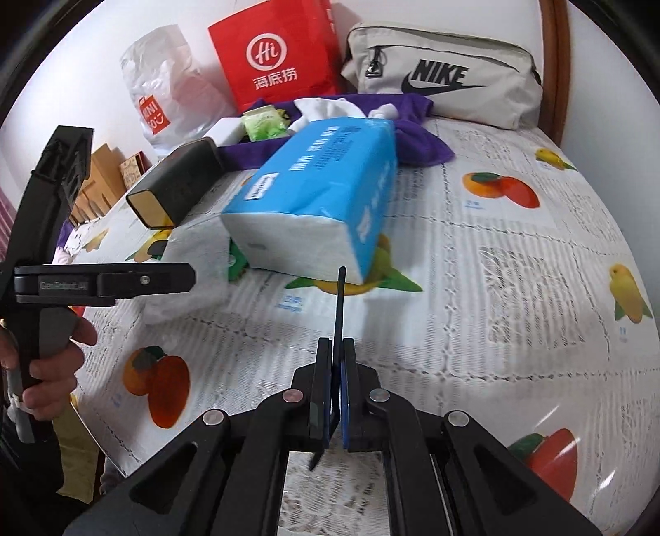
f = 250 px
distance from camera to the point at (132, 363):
0.15 m.
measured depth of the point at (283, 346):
0.14 m.
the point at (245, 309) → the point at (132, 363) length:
0.12 m.
